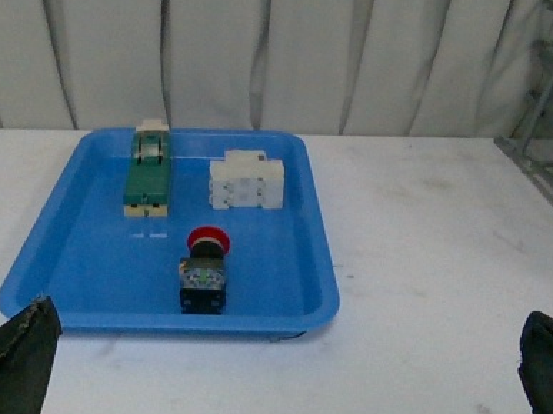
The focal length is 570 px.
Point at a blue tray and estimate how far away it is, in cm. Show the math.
Location: (106, 264)
Edge pixels: (34, 227), (325, 235)
Span in pixels = √((325 − 34)² + (235 − 227)²) = 291 px
Actual span ≈ 26.0 cm
Distance = focal length × actual span / span in pixels = 570 × 26.0 / 291 = 50.9 cm
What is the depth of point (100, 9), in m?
0.64
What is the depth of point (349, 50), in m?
0.69
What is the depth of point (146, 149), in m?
0.63
